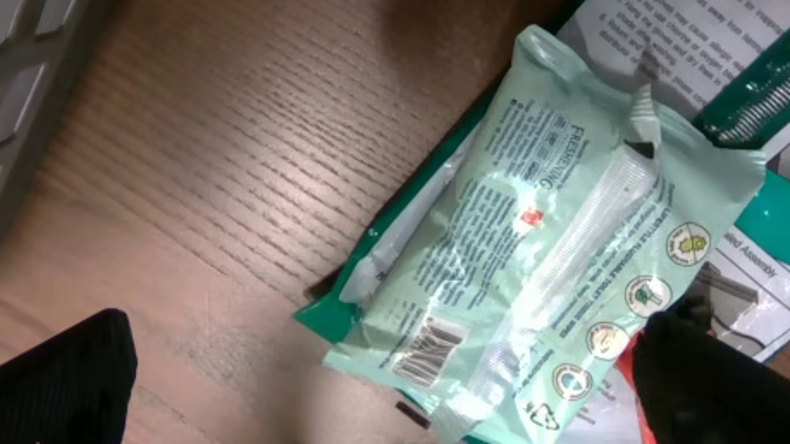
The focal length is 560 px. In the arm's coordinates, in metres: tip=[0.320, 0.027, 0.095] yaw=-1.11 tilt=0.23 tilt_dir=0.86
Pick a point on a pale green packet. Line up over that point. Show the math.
Pale green packet: at (591, 202)
Going straight down, the gripper lands at: (404, 166)
Offset right in the image ≈ 0.055 m
Offset up in the image ≈ 0.002 m
Image right, in the arm's axes = (cos(yaw), sin(yaw)) = (cos(-1.11), sin(-1.11)) = (0.445, -0.896)
Image up, in the arm's axes = (-sin(yaw), cos(yaw)) = (0.896, 0.445)
Move = offset right × image right + offset up × image up = 0.055 × (0.445, -0.896) + 0.002 × (0.896, 0.445) = (0.026, -0.048) m
Target = tip + move = (0.320, 0.027) + (0.026, -0.048) = (0.346, -0.021) m
Length of the move = √(0.026² + (-0.048)²) = 0.055 m
Lined up already (within 0.02 m)? 0.055 ≥ 0.02, so no
